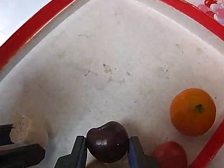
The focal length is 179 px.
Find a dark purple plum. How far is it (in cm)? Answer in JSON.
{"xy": [106, 141], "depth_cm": 11.0}
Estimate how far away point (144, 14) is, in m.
0.17
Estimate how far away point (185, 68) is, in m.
0.15
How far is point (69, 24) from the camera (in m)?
0.19
